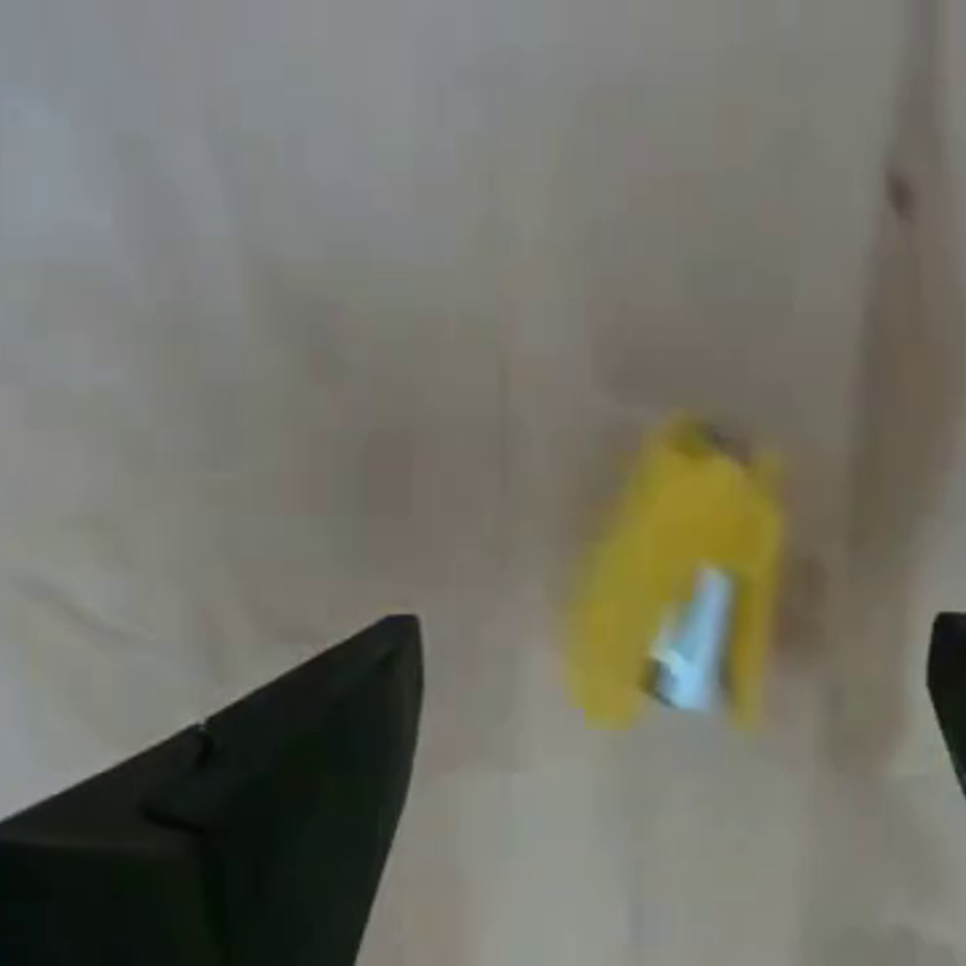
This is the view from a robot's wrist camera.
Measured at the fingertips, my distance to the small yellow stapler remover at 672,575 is 0.4 in.
